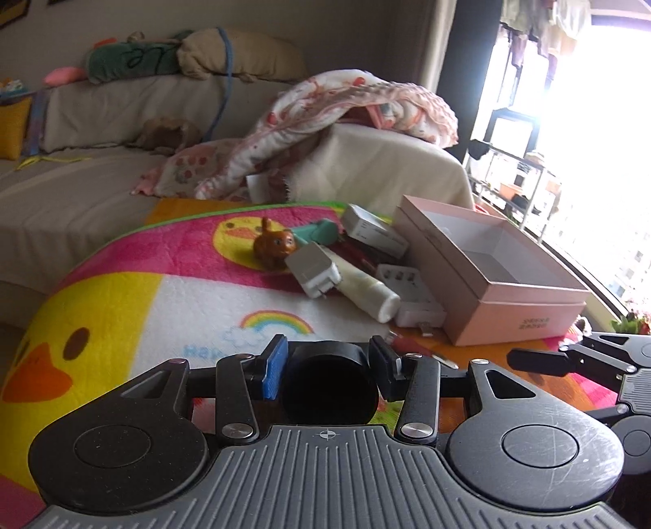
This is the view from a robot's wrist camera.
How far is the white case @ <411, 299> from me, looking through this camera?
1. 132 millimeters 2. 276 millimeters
2
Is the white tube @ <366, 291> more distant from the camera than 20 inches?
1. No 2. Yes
1
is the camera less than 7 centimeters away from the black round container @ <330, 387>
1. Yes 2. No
2
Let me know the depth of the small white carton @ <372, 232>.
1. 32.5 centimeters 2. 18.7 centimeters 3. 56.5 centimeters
1
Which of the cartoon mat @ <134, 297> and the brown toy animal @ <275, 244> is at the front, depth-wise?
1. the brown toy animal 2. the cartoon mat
2
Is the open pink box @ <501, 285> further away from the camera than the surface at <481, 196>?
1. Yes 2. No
2
